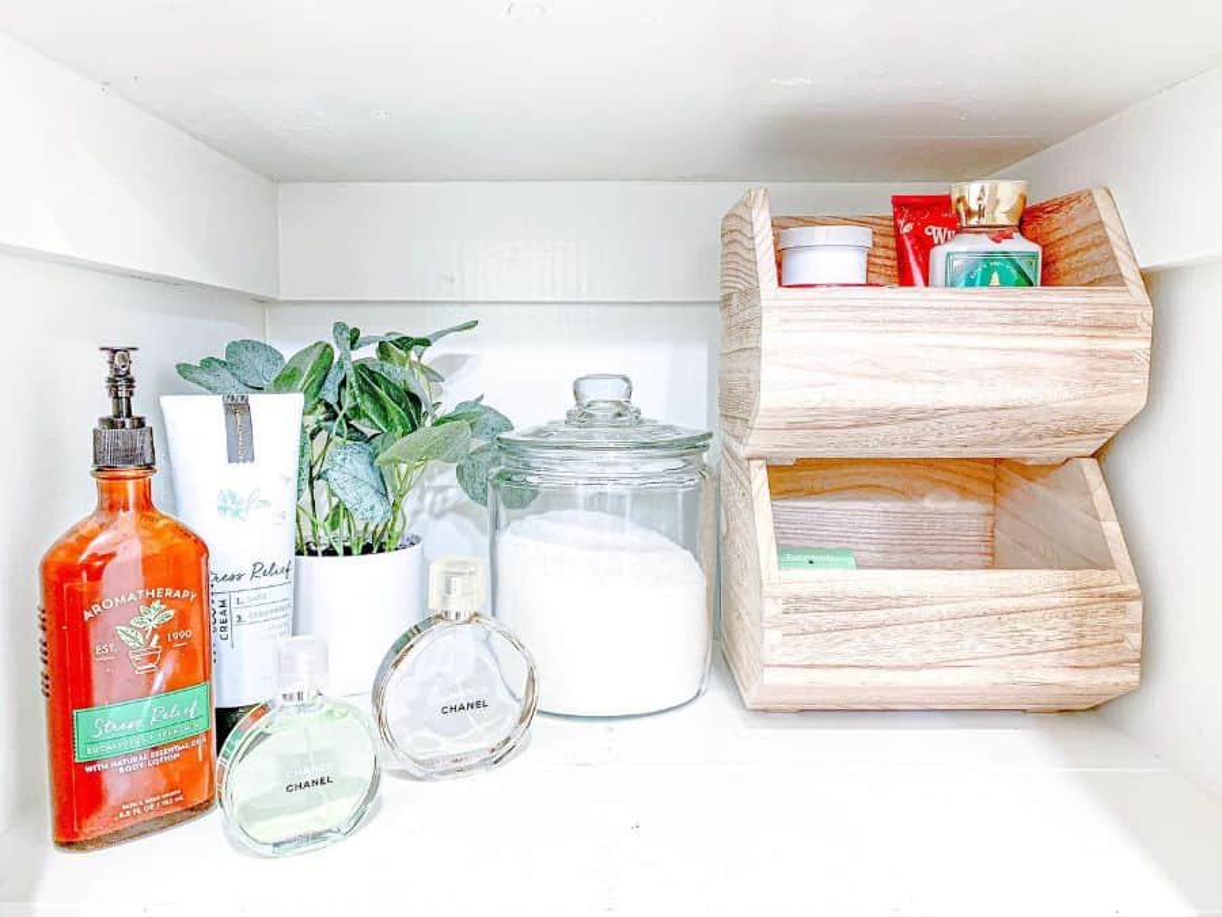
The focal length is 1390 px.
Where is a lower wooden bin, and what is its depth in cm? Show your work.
Position in the image: (926, 583)
Edge pixels: (723, 571), (1138, 599)
Apparent size = sqrt((1138 - 723)^2 + (599 - 571)^2) = 416 px
Actual size ≈ 22.0 cm
Distance = focal length * actual size / apparent size = 1390 * 22.0 / 416 = 73.5 cm
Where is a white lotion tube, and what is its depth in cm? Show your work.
Position in the image: (241, 529)
Edge pixels: (224, 738), (232, 396)
Apparent size = sqrt((232 - 224)^2 + (738 - 396)^2) = 342 px
Actual size ≈ 17.2 cm
Distance = focal length * actual size / apparent size = 1390 * 17.2 / 342 = 69.9 cm
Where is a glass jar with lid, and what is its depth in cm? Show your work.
Position in the image: (606, 554)
Edge pixels: (587, 378), (622, 715)
Apparent size = sqrt((622 - 587)^2 + (715 - 378)^2) = 339 px
Actual size ≈ 19.0 cm
Distance = focal length * actual size / apparent size = 1390 * 19.0 / 339 = 77.9 cm
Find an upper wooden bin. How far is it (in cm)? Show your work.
Position in the image: (936, 348)
Edge pixels: (724, 356), (1148, 336)
Apparent size = sqrt((1148 - 724)^2 + (356 - 336)^2) = 424 px
Actual size ≈ 21.9 cm
Distance = focal length * actual size / apparent size = 1390 * 21.9 / 424 = 71.8 cm
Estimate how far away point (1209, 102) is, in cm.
67.7
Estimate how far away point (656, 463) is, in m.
0.802
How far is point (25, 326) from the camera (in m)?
0.653
